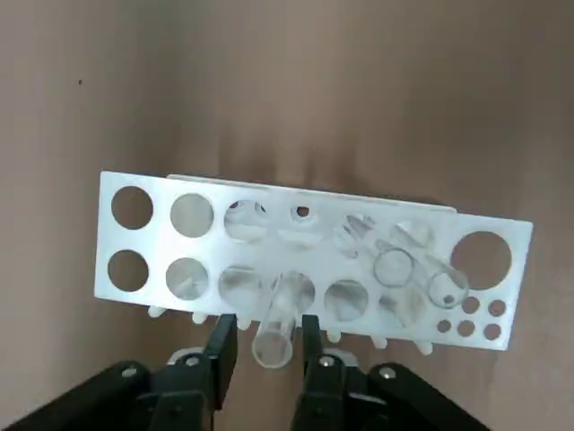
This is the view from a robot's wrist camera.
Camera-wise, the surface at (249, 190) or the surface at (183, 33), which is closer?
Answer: It's the surface at (249, 190).
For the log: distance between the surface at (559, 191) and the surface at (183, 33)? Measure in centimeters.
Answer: Approximately 30.8 cm.
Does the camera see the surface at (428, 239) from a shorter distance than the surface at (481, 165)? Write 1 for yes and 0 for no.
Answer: 1
